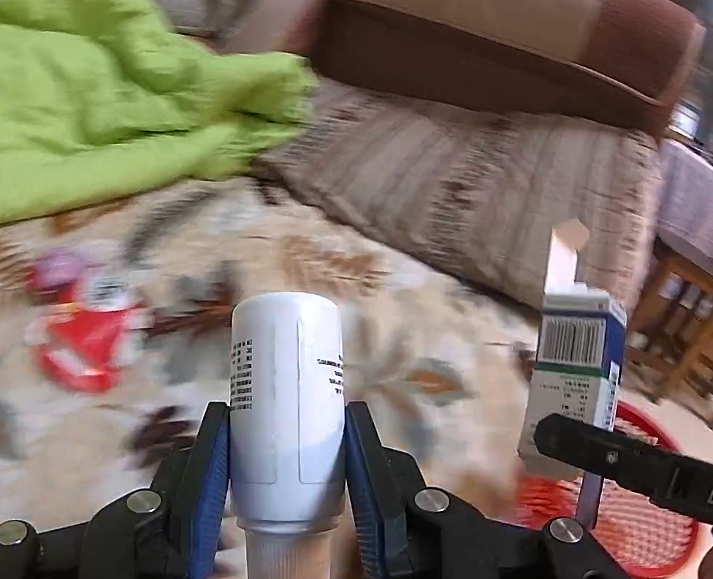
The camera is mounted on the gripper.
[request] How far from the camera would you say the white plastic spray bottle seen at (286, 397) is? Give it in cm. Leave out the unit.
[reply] 10
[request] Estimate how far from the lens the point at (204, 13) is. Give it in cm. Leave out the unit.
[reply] 78
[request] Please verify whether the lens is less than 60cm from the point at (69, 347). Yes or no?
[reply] Yes.
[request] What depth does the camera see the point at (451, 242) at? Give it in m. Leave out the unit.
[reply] 0.57
